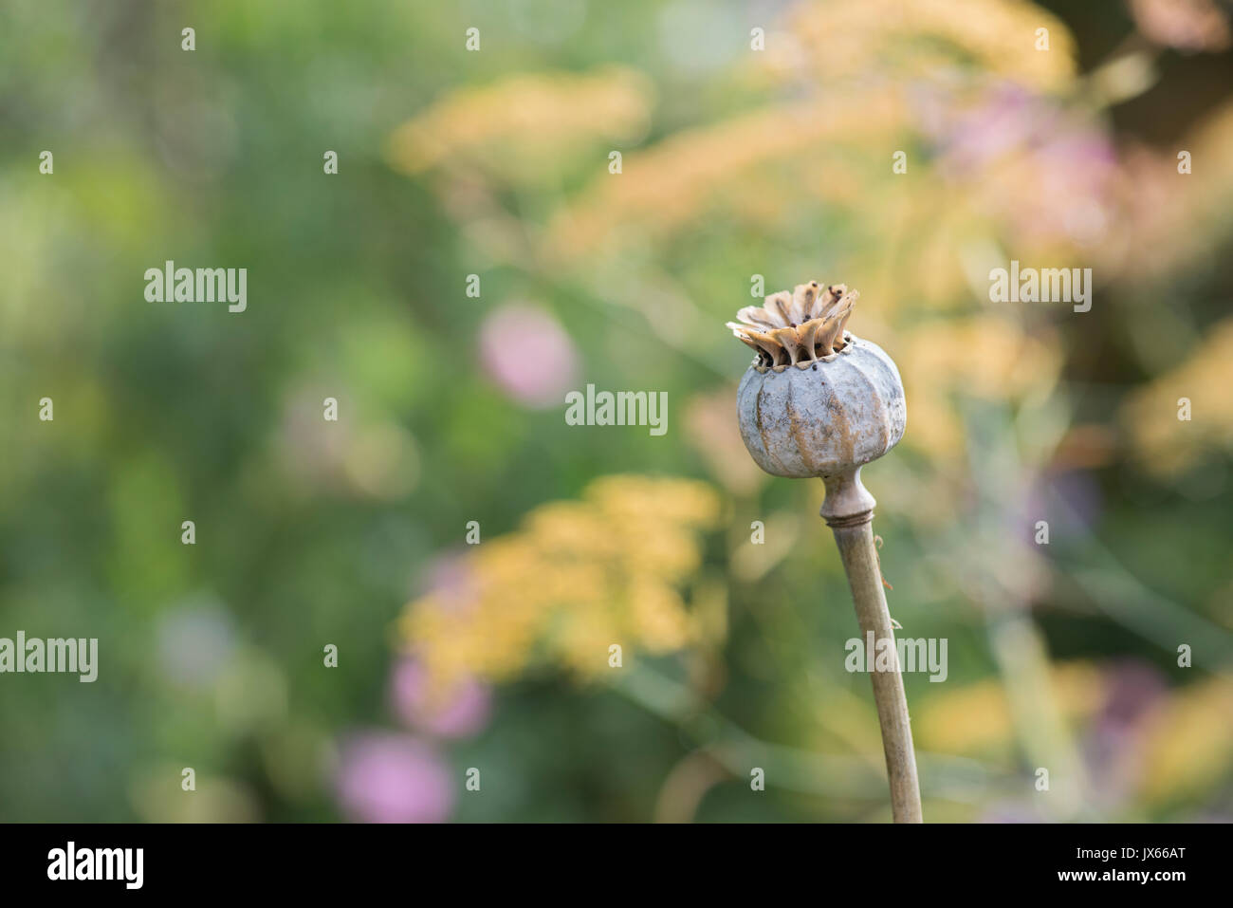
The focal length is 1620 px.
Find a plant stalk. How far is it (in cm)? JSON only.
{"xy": [874, 620], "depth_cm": 31.3}
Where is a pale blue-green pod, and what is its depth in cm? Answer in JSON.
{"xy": [822, 412], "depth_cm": 33.9}
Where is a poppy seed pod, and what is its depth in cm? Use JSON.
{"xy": [831, 440], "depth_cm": 34.1}
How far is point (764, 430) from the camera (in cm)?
34.4
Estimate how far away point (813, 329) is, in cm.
34.6
